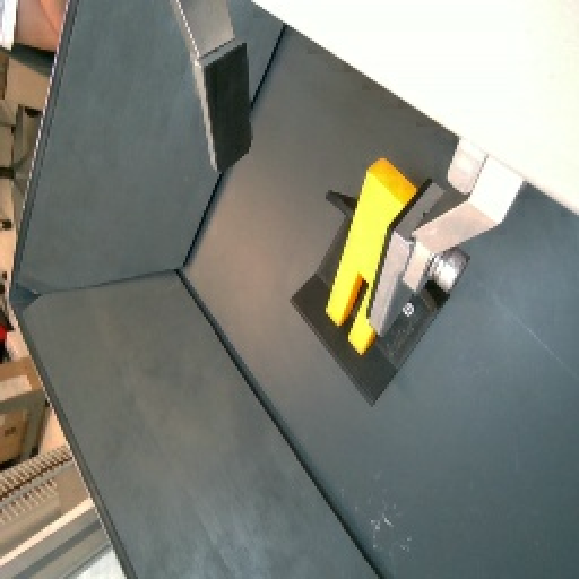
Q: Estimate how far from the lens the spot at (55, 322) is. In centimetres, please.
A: about 50.1 centimetres
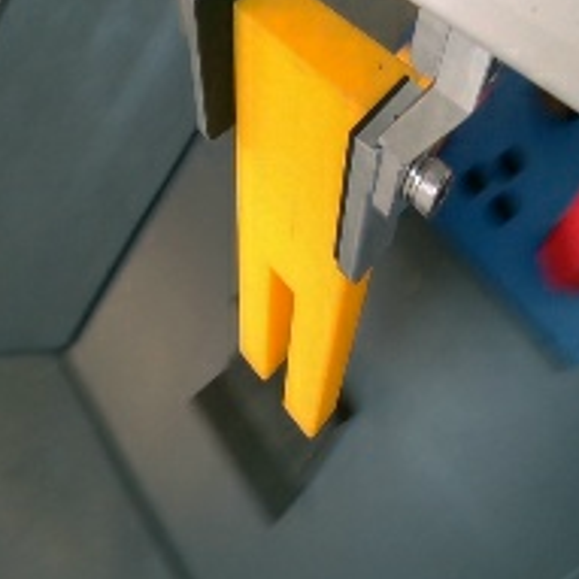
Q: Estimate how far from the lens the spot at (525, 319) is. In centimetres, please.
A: about 38.3 centimetres
